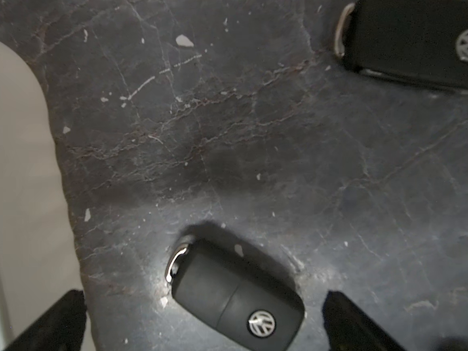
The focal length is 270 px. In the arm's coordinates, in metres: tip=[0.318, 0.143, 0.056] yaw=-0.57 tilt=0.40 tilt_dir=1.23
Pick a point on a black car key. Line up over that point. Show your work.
Black car key: at (240, 301)
Where the gripper would land: (217, 252)
Offset right in the image ≈ 0.012 m
Offset up in the image ≈ -0.022 m
Image right, in the arm's axes = (cos(yaw), sin(yaw)) = (cos(-0.57), sin(-0.57)) = (0.842, -0.540)
Image up, in the arm's axes = (-sin(yaw), cos(yaw)) = (0.540, 0.842)
Move = offset right × image right + offset up × image up = 0.012 × (0.842, -0.540) + (-0.022) × (0.540, 0.842) = (-0.002, -0.025) m
Goal = tip + move = (0.318, 0.143) + (-0.002, -0.025) = (0.316, 0.118) m
Length of the move = √((-0.002)² + (-0.025)²) = 0.025 m
Lined up before the move (within 0.02 m)? 0.025 ≥ 0.02, so no
